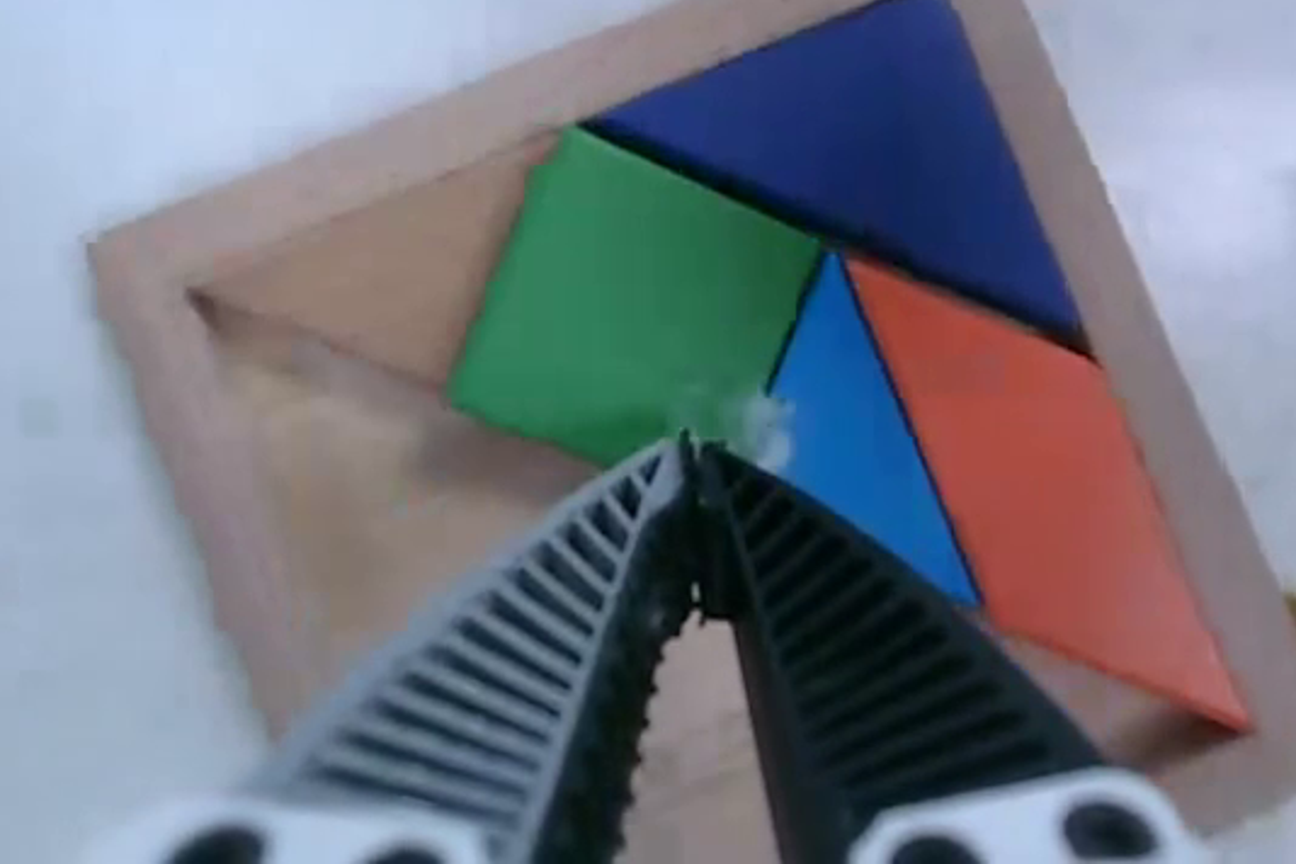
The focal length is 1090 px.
<question>Could you tell me the width of the green square?</question>
<answer>3.7 centimetres</answer>
<question>How far into the scene is the orange parallelogram, counting from the camera?</question>
<answer>13.8 centimetres</answer>
<question>I'm wondering how far the dark blue triangle at (855, 146) is from the small light blue triangle at (855, 430).</question>
<answer>3.6 centimetres</answer>
<question>Depth reading at the small light blue triangle at (855, 430)?</question>
<answer>13.7 centimetres</answer>
<question>camera to the dark blue triangle at (855, 146) distance pls</question>
<answer>14.0 centimetres</answer>
<question>In this picture, how far from the camera is the green square?</question>
<answer>13.8 centimetres</answer>
